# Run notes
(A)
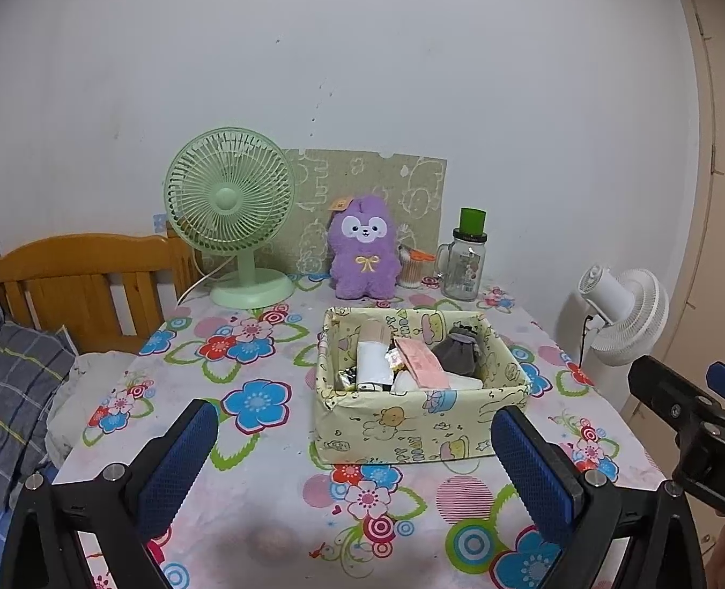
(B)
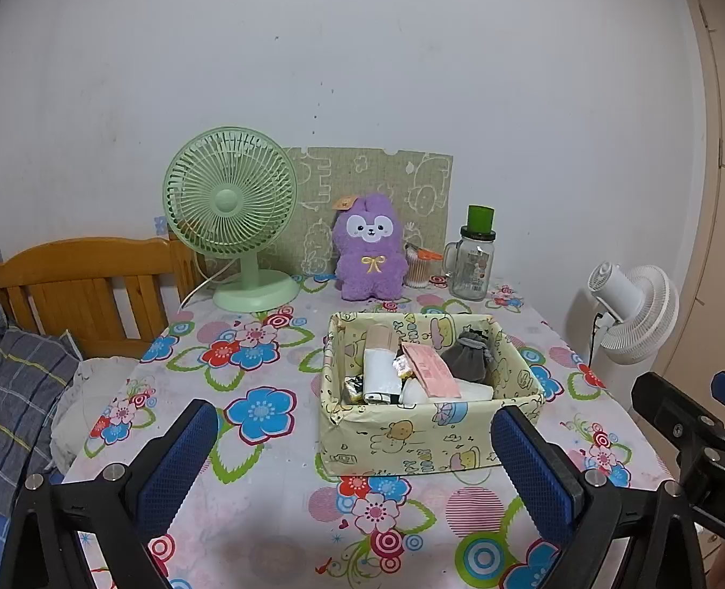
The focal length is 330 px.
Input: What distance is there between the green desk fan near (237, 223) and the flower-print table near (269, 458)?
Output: about 13.3 inches
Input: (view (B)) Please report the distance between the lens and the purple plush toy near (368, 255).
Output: about 24.1 inches
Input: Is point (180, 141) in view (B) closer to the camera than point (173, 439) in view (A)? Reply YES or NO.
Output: NO
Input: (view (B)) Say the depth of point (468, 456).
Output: about 10.5 inches
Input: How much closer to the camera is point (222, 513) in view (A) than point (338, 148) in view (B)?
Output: 16.4 inches
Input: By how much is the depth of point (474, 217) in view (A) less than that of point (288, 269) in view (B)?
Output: 5.3 inches
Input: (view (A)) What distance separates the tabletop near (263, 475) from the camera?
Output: about 10.7 inches
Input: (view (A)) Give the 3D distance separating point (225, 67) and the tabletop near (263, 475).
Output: about 29.5 inches
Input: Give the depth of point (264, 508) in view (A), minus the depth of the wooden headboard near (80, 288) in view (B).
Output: -16.6 inches
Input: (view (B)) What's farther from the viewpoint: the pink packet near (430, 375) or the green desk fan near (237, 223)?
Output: the green desk fan
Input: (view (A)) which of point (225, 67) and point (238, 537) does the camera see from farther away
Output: point (225, 67)
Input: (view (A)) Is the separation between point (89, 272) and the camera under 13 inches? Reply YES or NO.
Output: NO
